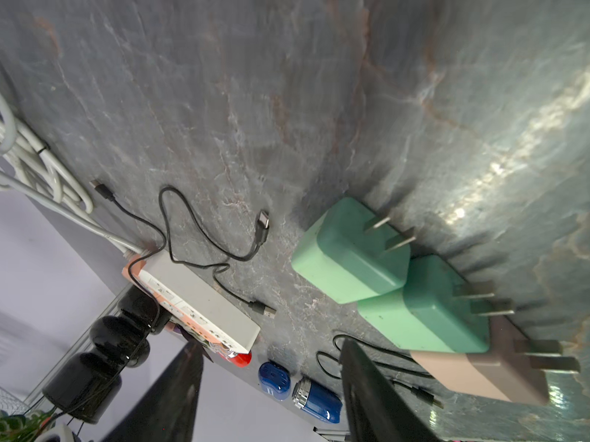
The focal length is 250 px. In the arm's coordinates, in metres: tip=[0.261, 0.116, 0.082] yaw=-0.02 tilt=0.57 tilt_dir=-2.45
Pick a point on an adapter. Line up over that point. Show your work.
Adapter: pixel (433, 316)
Where the gripper would land: (312, 258)
Error right in the image ≈ 0.057 m
Error up in the image ≈ -0.007 m
Image right, in the arm's axes = (cos(yaw), sin(yaw)) = (cos(-0.02), sin(-0.02)) = (1.000, -0.020)
Image up, in the arm's axes = (-sin(yaw), cos(yaw)) = (0.020, 1.000)
Move = error right × image right + error up × image up = 0.057 × (1.000, -0.020) + (-0.007) × (0.020, 1.000) = (0.057, -0.008) m
Goal = tip + move = (0.261, 0.116) + (0.057, -0.008) = (0.318, 0.108) m
Distance to move = √(0.057² + (-0.008)²) = 0.058 m
Lined up already (within 0.02 m)? 0.058 ≥ 0.02, so no
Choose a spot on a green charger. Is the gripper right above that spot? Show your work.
Green charger: pixel (352, 253)
Where the gripper would land: (312, 258)
Error right in the image ≈ 0.017 m
Error up in the image ≈ 0.013 m
Image right, in the arm's axes = (cos(yaw), sin(yaw)) = (cos(-0.02), sin(-0.02)) = (1.000, -0.020)
Image up, in the arm's axes = (-sin(yaw), cos(yaw)) = (0.020, 1.000)
Move = error right × image right + error up × image up = 0.017 × (1.000, -0.020) + 0.013 × (0.020, 1.000) = (0.017, 0.013) m
Goal = tip + move = (0.261, 0.116) + (0.017, 0.013) = (0.278, 0.129) m
Distance to move = √(0.017² + 0.013²) = 0.021 m
Lined up (within 0.02 m)? 0.021 ≥ 0.02, so no
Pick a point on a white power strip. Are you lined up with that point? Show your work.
White power strip: pixel (185, 295)
Where the gripper would land: (312, 258)
Error right in the image ≈ -0.132 m
Error up in the image ≈ -0.163 m
Image right, in the arm's axes = (cos(yaw), sin(yaw)) = (cos(-0.02), sin(-0.02)) = (1.000, -0.020)
Image up, in the arm's axes = (-sin(yaw), cos(yaw)) = (0.020, 1.000)
Move = error right × image right + error up × image up = -0.132 × (1.000, -0.020) + (-0.163) × (0.020, 1.000) = (-0.135, -0.160) m
Goal = tip + move = (0.261, 0.116) + (-0.135, -0.160) = (0.126, -0.044) m
Distance to move = √((-0.135)² + (-0.160)²) = 0.209 m
Lined up (within 0.02 m)? 0.209 ≥ 0.02, so no
